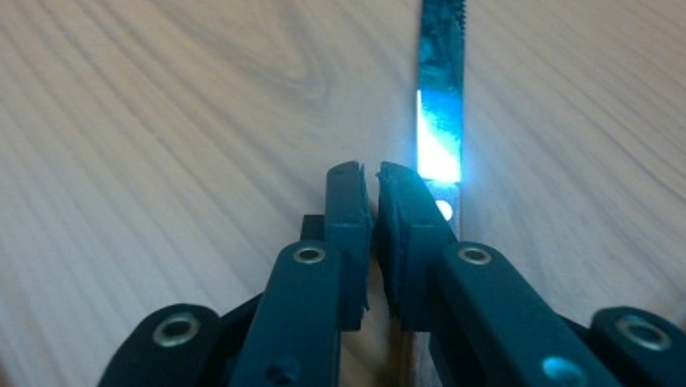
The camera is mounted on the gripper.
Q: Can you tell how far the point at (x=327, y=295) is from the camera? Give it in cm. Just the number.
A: 6.1
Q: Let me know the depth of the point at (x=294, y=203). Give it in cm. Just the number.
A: 11.3
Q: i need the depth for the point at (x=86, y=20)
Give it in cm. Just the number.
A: 13.0
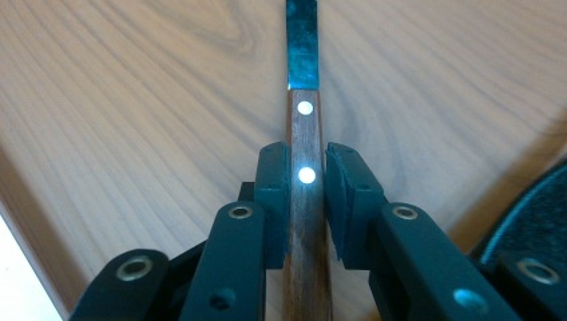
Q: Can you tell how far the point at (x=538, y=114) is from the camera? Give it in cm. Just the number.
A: 12.1
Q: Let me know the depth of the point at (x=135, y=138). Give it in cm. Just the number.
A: 12.7
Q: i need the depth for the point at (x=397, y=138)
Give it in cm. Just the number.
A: 12.2
